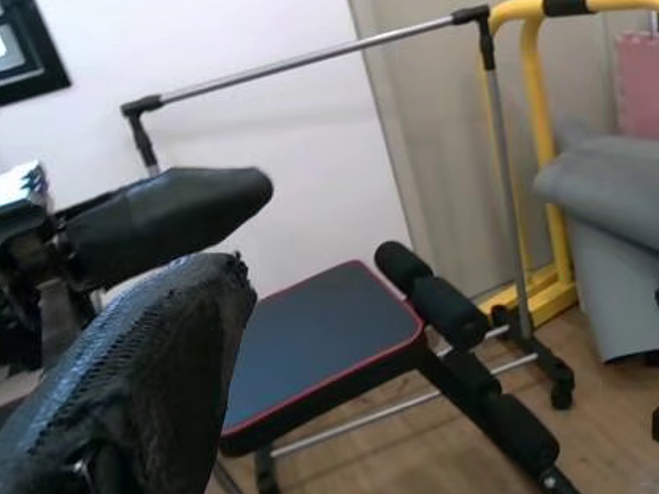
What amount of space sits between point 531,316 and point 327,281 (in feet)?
1.70

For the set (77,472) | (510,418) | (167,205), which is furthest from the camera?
(510,418)

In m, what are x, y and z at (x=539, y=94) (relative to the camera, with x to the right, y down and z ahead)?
(0.417, -0.302, 1.226)

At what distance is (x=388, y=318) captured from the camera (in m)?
0.84

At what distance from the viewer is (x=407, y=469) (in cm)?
117.1

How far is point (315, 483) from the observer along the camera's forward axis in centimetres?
121.4

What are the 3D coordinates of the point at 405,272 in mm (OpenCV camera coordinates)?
(109, 36, 904)

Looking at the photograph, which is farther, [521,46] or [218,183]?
[521,46]

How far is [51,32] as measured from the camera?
1.08m

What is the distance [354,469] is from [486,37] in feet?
2.65

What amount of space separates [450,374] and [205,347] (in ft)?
2.80

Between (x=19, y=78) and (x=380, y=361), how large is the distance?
779 millimetres

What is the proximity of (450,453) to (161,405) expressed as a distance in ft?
3.86

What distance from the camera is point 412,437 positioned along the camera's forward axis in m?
1.24

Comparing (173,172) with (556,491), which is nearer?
(173,172)

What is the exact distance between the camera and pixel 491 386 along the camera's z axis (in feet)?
3.15

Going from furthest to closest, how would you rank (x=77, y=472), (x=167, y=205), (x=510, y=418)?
(x=510, y=418) > (x=167, y=205) > (x=77, y=472)

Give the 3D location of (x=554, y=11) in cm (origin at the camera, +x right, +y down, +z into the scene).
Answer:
(37.9, -39.4, 102.4)

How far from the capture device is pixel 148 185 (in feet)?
0.66

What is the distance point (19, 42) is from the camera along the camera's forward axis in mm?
1084

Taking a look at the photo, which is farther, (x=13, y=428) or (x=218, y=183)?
(x=218, y=183)

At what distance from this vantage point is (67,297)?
7.72 inches

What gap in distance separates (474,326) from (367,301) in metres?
0.16
